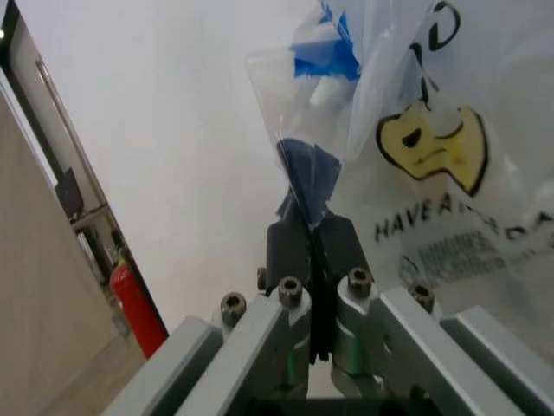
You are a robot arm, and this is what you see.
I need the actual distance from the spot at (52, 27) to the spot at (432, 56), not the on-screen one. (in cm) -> 81.2 cm
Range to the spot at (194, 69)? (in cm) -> 50.2 cm
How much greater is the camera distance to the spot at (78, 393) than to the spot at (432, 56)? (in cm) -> 129.3 cm
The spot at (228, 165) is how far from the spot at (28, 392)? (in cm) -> 194.6 cm
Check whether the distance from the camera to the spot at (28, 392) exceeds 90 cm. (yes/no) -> yes
